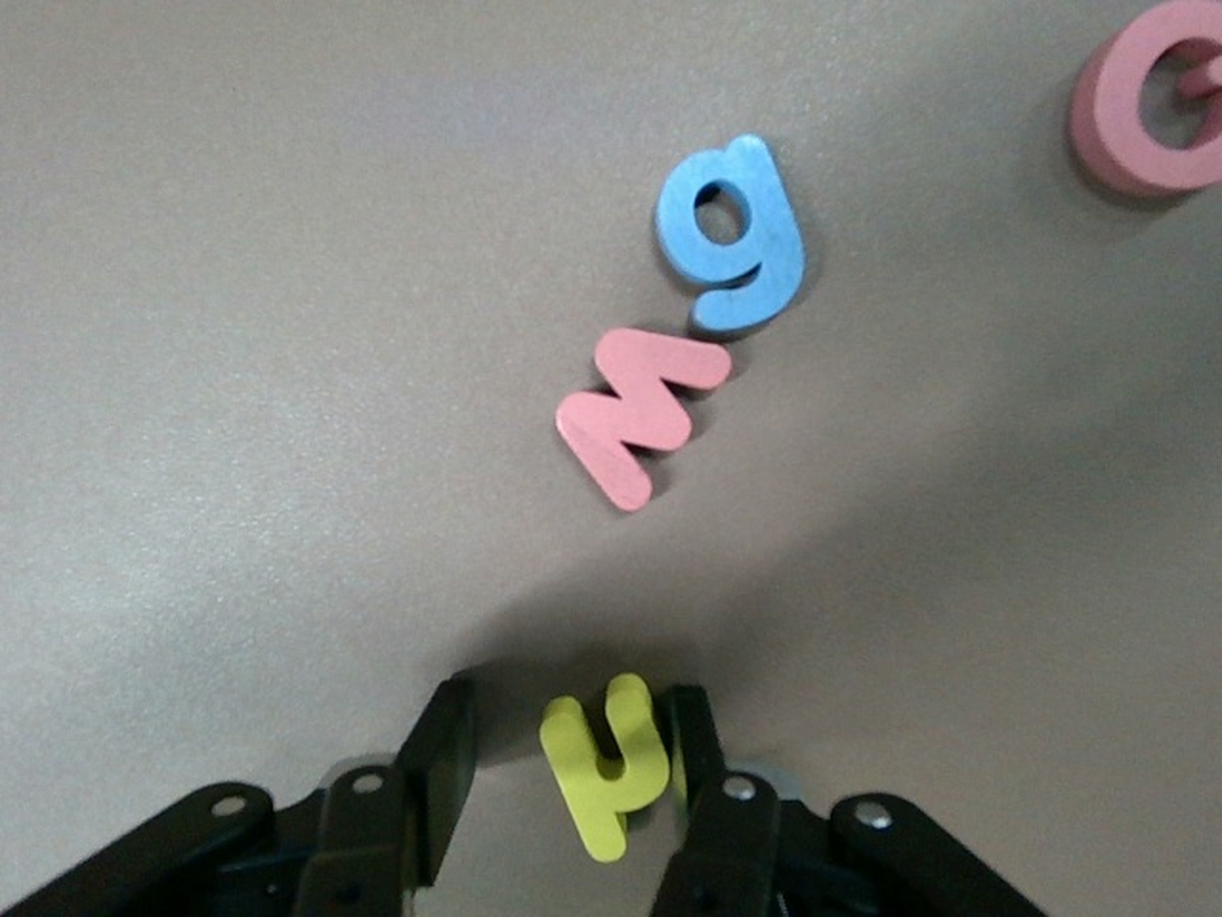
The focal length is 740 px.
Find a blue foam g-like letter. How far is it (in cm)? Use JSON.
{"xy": [753, 276], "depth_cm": 14.2}
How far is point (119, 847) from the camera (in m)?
0.10
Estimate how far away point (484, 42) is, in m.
0.14
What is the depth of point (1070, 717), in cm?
15.3
